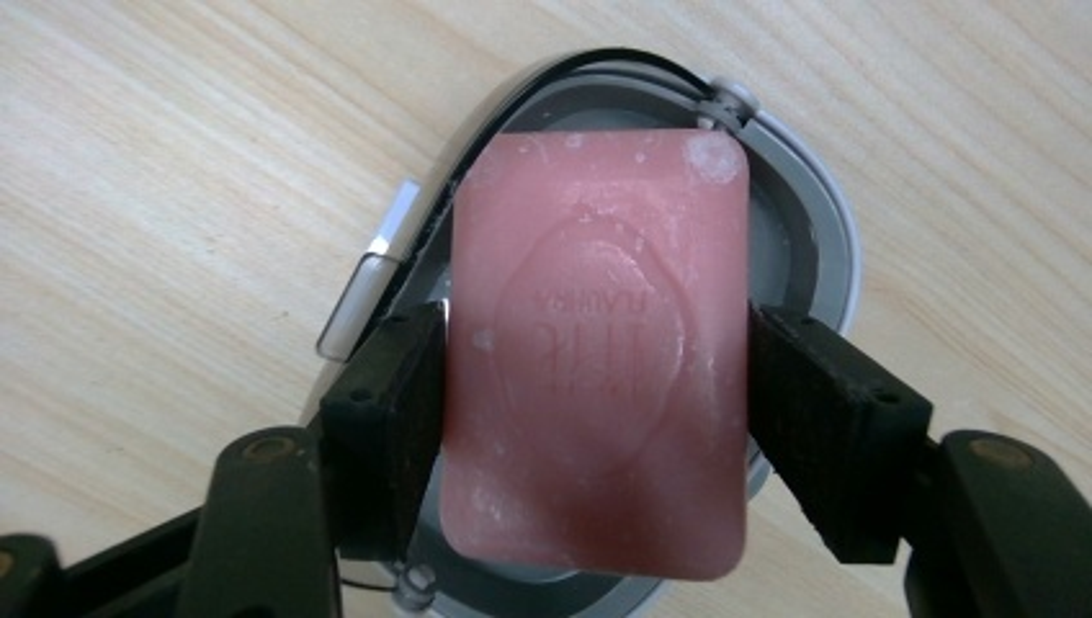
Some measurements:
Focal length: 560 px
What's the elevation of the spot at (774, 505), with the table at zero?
0 millimeters
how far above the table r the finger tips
51 millimeters
